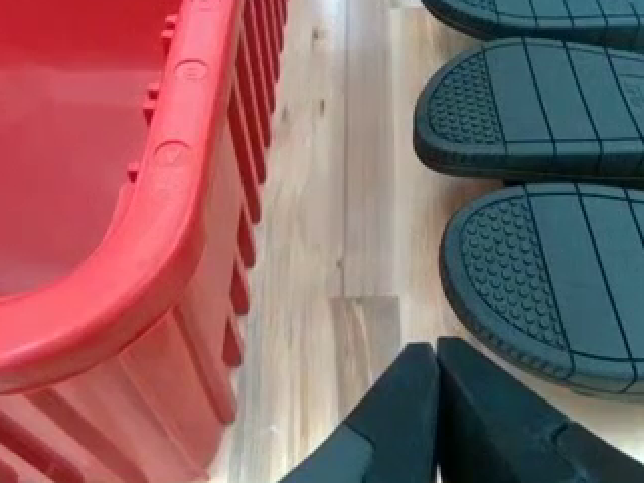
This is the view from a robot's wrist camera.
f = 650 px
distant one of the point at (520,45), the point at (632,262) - the point at (520,45)
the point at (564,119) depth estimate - 12.7 inches
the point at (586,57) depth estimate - 14.0 inches
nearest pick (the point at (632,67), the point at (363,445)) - the point at (363,445)
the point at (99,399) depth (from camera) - 8.3 inches
